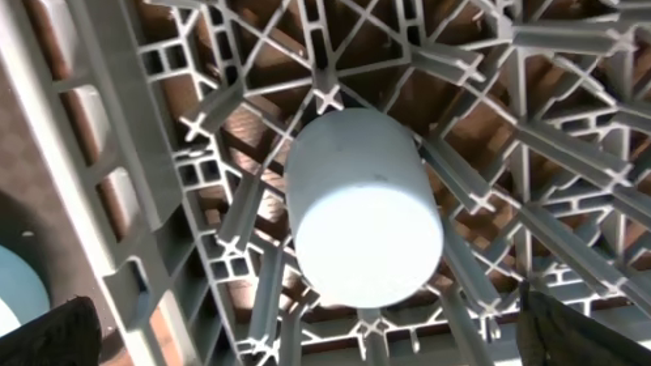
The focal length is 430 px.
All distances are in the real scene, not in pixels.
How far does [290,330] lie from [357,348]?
6.5 centimetres

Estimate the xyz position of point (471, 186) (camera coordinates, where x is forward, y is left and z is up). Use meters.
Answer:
(0.180, -0.060, -0.001)

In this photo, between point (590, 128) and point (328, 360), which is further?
point (328, 360)

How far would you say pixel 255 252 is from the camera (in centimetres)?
27.8

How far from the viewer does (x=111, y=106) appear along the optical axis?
191 millimetres

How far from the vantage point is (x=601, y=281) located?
191 mm

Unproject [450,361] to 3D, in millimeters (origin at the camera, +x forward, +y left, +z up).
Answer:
(292, -84, -120)

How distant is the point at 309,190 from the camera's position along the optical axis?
169 millimetres

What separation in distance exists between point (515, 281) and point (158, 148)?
240 mm

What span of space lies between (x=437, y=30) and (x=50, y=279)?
29.8cm

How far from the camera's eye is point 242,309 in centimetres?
30.1

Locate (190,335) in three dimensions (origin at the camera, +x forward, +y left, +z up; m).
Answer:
(0.237, 0.077, -0.086)

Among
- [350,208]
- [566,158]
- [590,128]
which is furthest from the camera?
[590,128]

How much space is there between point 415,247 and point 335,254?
30 mm

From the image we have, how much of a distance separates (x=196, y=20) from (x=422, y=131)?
142 mm

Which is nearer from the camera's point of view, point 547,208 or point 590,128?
point 590,128

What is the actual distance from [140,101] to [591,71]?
24.5 cm

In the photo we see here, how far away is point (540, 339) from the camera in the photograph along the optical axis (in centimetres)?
9.0

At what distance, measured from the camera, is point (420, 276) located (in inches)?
6.58

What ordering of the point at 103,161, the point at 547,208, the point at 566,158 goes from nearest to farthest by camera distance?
the point at 103,161, the point at 566,158, the point at 547,208

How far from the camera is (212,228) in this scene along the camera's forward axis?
0.880 ft

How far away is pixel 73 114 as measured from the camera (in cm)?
16.8

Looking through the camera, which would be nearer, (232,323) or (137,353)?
(137,353)
